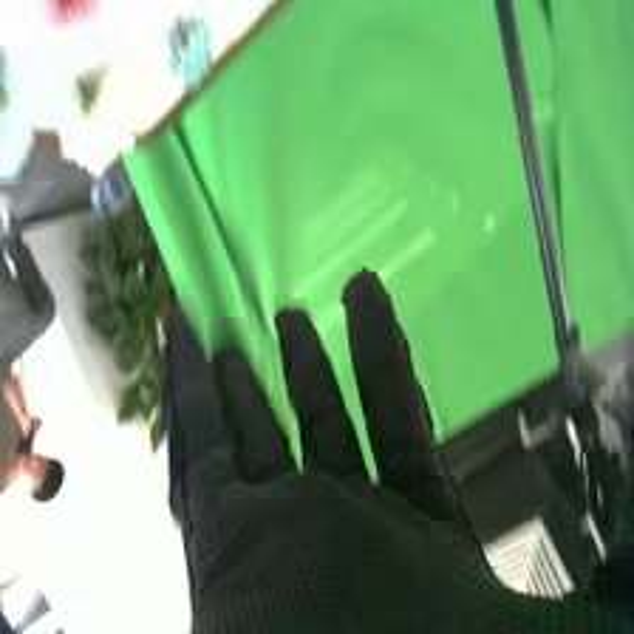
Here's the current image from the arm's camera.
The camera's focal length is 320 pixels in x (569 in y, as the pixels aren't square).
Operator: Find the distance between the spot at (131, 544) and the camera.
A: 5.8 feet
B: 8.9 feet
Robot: B
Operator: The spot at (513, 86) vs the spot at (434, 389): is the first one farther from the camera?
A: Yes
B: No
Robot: B
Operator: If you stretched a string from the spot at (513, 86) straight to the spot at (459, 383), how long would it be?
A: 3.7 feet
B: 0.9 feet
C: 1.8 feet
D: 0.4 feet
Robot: A
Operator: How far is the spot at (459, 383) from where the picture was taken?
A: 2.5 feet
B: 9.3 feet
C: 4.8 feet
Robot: C
